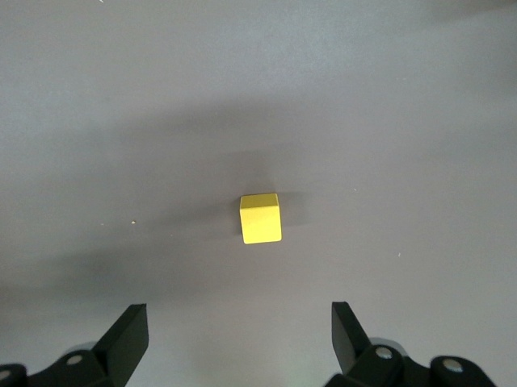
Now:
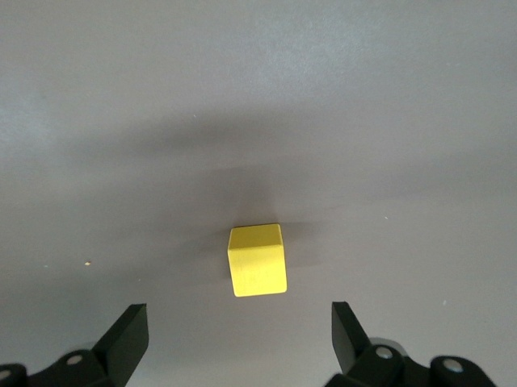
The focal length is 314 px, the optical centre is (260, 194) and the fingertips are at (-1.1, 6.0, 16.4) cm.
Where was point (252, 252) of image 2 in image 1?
[257, 211]
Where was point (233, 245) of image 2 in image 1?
[243, 206]
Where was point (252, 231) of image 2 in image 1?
[256, 197]
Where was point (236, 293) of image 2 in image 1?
[245, 241]
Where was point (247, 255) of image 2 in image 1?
[253, 213]
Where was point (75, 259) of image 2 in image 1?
[124, 218]
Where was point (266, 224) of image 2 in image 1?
[267, 193]
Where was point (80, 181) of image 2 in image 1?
[127, 158]
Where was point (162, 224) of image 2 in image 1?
[189, 192]
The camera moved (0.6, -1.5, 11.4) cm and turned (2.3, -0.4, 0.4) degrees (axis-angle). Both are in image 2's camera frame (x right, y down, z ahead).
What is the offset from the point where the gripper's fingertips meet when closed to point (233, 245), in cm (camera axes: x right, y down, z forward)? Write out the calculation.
In image 1: (243, 206)
Lens distortion: small
Without the rotation = (243, 206) rotated by (-2.3, 0.4, -0.4) degrees = (245, 219)
Shift in y = 219 − 245 = -26 px
Pixels from centre = 219 − 194 = 25 px
Depth = (focal length × move down − pixels from centre × move ahead) / shift = (314 × (-1.5) − 25 × 11.4) / (-26) = (-471 − 285) / (-26) = -756 / (-26) = 29.1 cm
Right of the camera = (x − centre x) × depth / focal length = (233 − 260) × 29.1 / 314 = -2.5 cm
Down from the camera = (y − centre y) × depth / focal length = (245 − 194) × 29.1 / 314 = 4.7 cm
Offset = (right, down, depth) − fingertips = (-2.5, 4.7, 29.1) − (-1.1, 6.0, 16.4) = (-1.4, -1.3, 12.7) cm
Between the fingers? no
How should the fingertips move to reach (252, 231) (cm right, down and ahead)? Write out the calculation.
In image 1: (256, 197)
Lens distortion: small, but the point shifts too little to triangulate reliably
Depth ≈ 30.6 cm
Right of the camera = (x − centre x) × depth / focal length = (252 − 260) × 30.6 / 314 = -0.8 cm
Down from the camera = (y − centre y) × depth / focal length = (231 − 194) × 30.6 / 314 = 3.6 cm
Offset = (right, down, depth) − fingertips = (-0.8, 3.6, 30.6) − (-1.1, 6.0, 16.4) = (0.3, -2.4, 14.2) cm
Between the fingers? no
